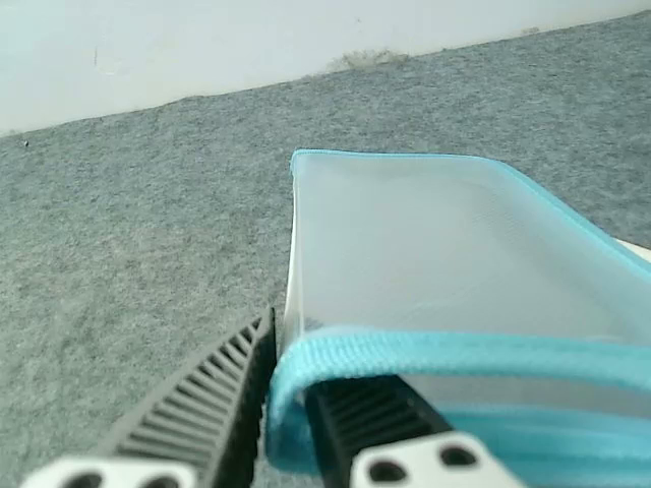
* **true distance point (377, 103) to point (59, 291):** 0.23 metres
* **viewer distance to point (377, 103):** 0.31 metres
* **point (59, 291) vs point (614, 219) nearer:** point (614, 219)
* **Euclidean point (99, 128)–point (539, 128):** 0.31 metres
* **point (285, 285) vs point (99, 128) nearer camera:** point (285, 285)
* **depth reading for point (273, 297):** 0.22 metres
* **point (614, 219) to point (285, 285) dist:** 0.16 metres
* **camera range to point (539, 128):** 0.27 metres
